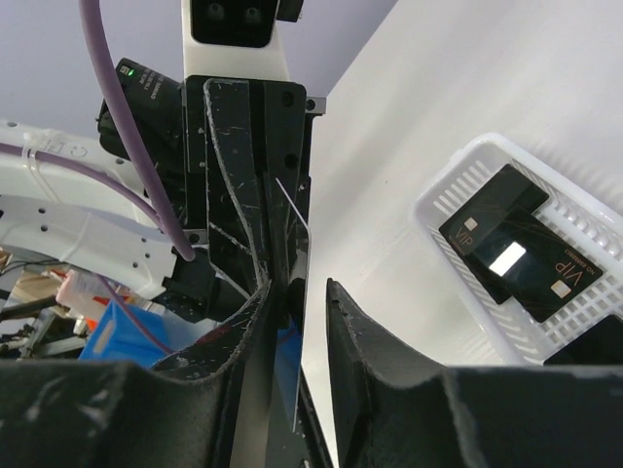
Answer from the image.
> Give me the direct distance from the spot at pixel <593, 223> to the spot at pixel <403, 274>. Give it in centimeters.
16.9 cm
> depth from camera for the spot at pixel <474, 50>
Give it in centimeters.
44.1 cm
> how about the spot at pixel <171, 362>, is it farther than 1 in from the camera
yep
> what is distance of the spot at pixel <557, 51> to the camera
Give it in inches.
13.9 in
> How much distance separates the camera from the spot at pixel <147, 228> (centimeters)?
48.8 cm
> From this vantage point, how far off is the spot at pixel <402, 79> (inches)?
20.9 in
